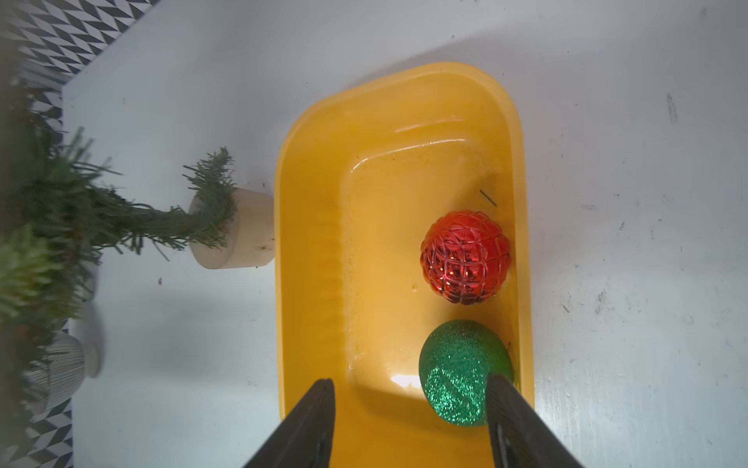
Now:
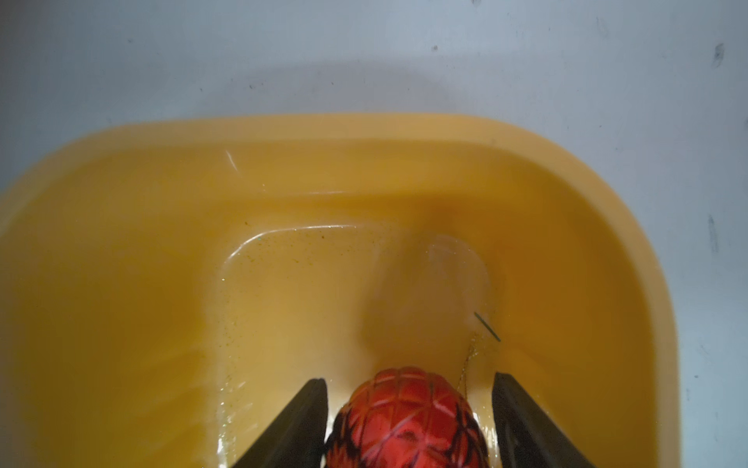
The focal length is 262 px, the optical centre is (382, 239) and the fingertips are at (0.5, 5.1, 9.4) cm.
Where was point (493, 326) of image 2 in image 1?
[491, 197]
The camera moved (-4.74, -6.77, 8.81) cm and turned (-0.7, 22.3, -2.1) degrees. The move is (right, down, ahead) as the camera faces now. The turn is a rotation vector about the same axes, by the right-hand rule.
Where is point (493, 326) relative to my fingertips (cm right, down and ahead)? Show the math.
Match in image 1: (491, 197)
Lens distortion: small, but non-square pixels can throw off triangulation
Depth ≈ 12.1 cm
Right of the camera ≈ 5.1 cm
Down from the camera ≈ 3.7 cm
Offset = (right, down, depth) - fingertips = (5.1, 3.7, 12.1) - (0.5, 5.1, 9.4) = (4.6, -1.4, 2.7) cm
Between the fingers? no
